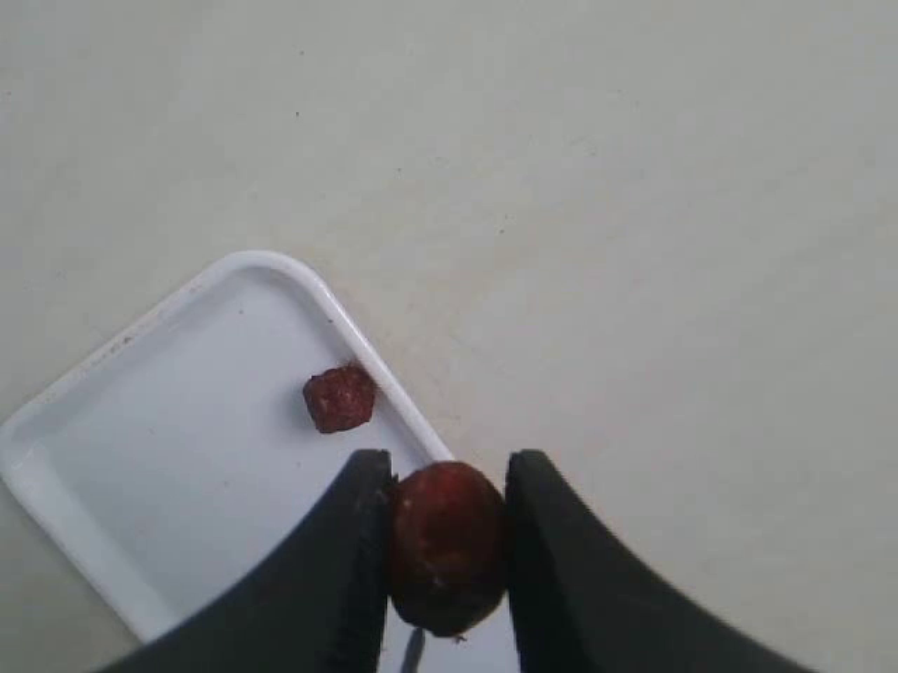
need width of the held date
Just about 1.8 centimeters.
